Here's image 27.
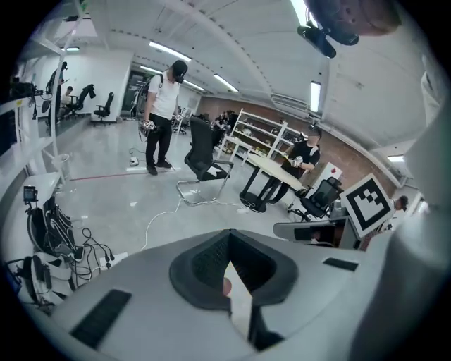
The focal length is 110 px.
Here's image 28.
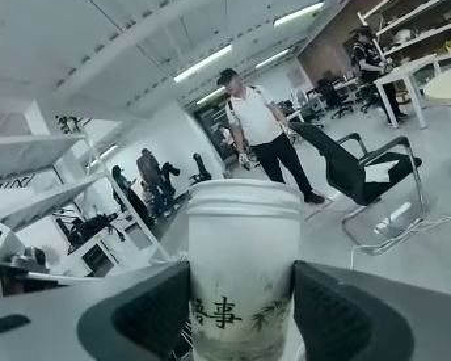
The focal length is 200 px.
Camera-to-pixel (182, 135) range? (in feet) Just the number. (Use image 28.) 16.8
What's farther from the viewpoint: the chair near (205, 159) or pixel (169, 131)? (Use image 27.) pixel (169, 131)
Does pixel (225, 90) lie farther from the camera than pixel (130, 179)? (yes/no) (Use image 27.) Yes
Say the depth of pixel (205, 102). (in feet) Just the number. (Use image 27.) 19.4
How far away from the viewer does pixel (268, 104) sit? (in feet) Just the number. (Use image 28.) 6.3
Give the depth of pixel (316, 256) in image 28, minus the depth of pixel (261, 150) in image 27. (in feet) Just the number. -8.7
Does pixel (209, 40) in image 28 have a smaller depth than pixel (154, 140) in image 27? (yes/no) No
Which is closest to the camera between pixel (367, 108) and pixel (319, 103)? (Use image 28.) pixel (367, 108)
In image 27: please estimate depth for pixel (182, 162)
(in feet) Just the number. 7.2
